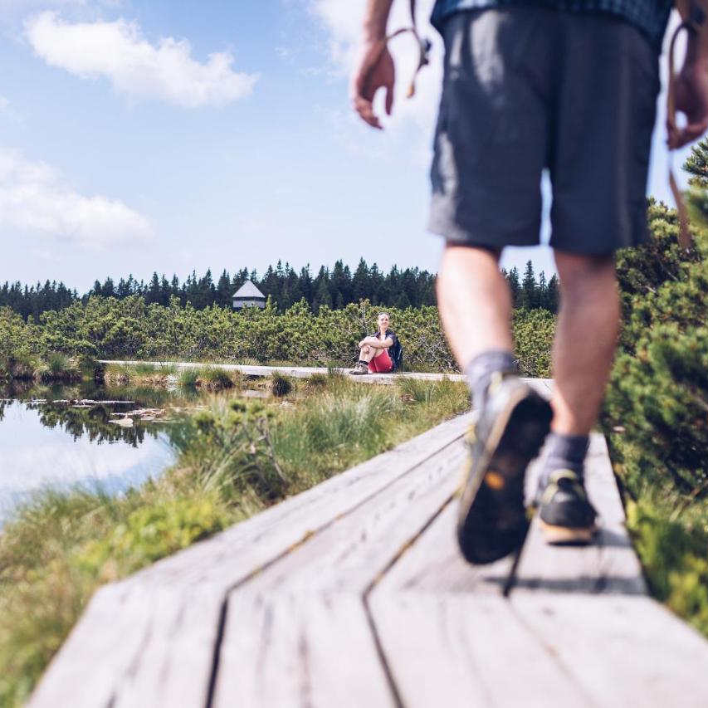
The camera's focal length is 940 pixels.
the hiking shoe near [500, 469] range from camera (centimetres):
149
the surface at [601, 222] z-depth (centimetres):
165
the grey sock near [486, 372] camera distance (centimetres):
159
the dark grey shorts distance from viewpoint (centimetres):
167
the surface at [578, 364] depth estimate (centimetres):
172
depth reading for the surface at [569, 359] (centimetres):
173
